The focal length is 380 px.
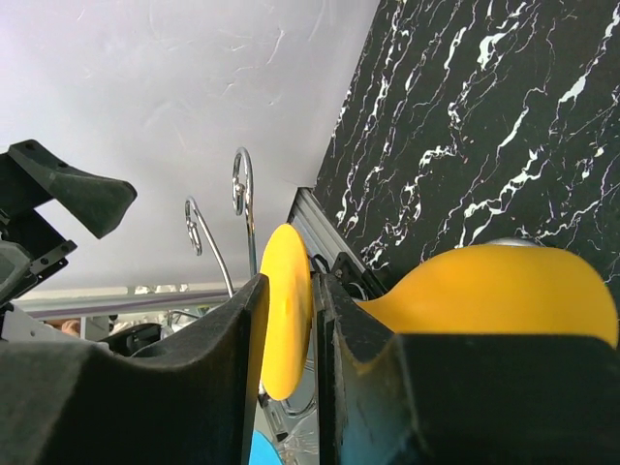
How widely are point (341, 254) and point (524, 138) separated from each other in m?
0.362

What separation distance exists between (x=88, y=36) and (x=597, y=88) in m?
0.621

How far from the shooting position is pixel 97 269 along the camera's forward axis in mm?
769

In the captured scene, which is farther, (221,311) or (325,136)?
(325,136)

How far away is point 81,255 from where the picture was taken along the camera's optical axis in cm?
73.5

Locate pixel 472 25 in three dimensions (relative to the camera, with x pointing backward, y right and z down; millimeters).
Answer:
(-470, 201, -262)

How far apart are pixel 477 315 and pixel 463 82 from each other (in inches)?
15.50

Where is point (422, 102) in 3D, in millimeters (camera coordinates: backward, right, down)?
(-539, 159, -190)

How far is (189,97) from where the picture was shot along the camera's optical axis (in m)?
0.630

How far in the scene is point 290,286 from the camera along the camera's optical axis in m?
0.157

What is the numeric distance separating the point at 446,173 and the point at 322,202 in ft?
1.021

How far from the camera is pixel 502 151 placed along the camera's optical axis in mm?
432

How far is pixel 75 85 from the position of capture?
55.7 cm

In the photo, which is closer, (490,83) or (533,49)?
(533,49)

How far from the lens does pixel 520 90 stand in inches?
16.31

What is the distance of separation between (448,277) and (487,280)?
0.020 m

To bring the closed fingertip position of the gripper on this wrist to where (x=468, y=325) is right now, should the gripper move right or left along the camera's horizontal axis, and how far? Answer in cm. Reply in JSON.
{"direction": "right", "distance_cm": 8.4}

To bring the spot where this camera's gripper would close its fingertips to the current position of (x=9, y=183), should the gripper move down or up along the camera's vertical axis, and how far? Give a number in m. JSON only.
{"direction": "up", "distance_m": 0.059}

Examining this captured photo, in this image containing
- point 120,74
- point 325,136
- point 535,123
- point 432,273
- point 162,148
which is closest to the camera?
point 432,273

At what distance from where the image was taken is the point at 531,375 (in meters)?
0.033

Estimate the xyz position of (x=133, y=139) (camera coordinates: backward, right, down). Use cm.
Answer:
(-63.7, -29.9, -16.2)

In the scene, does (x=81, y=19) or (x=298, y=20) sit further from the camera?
(x=298, y=20)

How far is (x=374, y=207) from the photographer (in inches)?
24.76

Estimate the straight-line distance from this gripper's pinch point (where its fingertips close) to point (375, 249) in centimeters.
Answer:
48.9

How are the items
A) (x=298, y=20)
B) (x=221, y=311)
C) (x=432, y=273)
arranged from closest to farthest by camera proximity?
(x=221, y=311) → (x=432, y=273) → (x=298, y=20)

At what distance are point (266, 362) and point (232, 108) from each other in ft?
1.934

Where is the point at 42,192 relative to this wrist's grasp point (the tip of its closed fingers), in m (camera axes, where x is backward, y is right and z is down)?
(-0.169, -0.219, -0.054)
